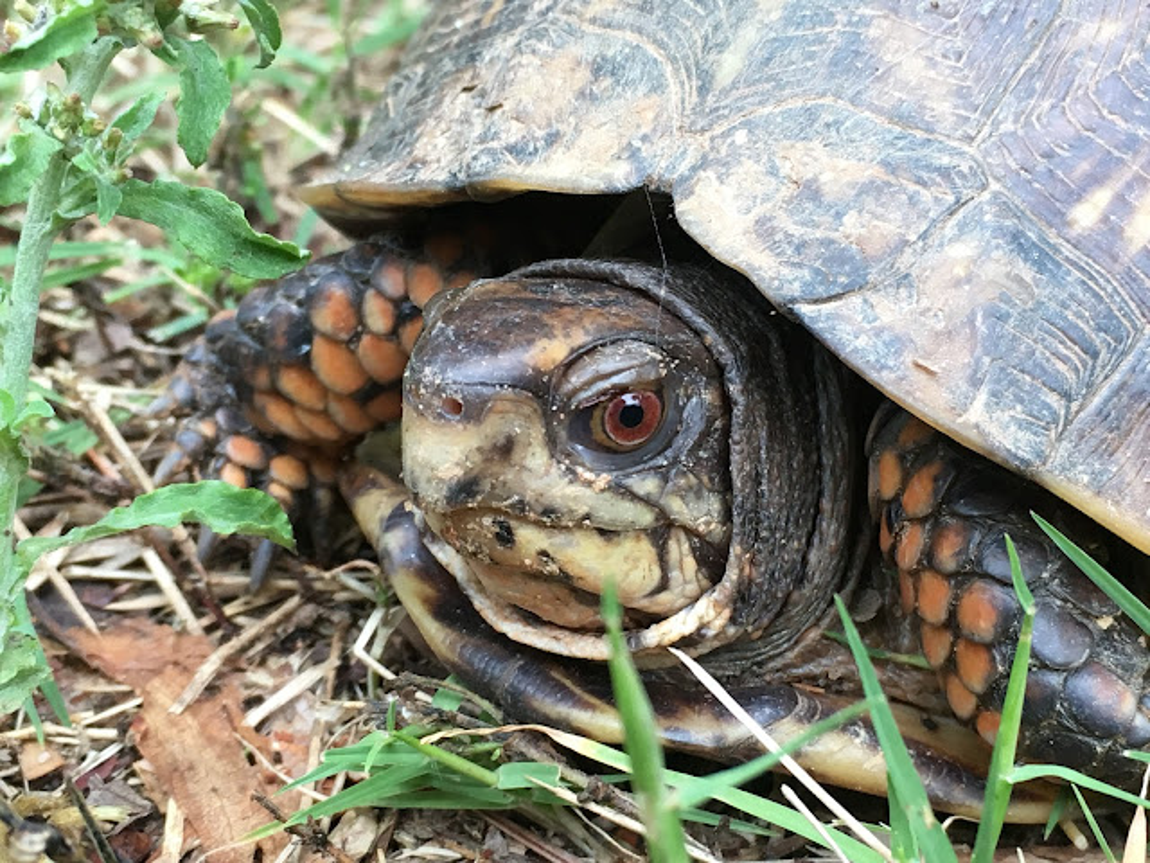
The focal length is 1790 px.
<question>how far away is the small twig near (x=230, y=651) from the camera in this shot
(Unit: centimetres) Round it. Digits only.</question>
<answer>16</answer>
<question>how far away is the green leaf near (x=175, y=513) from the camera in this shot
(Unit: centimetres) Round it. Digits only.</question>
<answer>13</answer>
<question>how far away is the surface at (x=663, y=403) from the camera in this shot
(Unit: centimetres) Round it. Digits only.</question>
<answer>13</answer>
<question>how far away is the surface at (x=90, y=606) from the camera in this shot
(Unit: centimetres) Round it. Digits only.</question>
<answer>16</answer>
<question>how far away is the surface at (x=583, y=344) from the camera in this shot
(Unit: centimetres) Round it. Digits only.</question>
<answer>13</answer>
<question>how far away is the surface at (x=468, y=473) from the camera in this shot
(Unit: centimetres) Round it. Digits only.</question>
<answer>13</answer>
